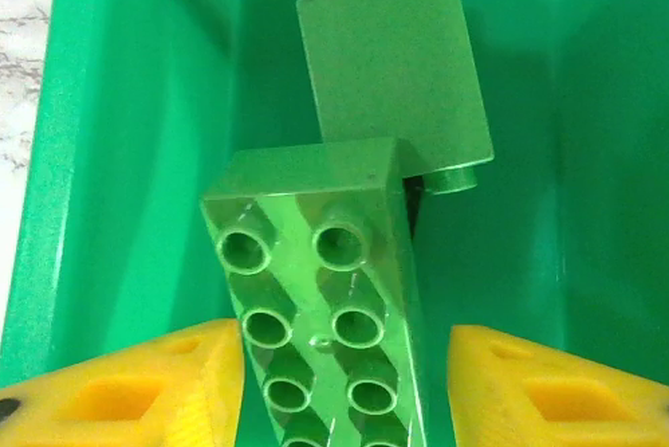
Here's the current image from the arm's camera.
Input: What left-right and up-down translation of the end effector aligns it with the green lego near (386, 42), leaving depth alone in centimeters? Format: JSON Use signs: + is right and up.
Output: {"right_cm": 0.7, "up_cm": 4.8}
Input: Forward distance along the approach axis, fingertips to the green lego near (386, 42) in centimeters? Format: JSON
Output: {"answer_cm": 3.1}
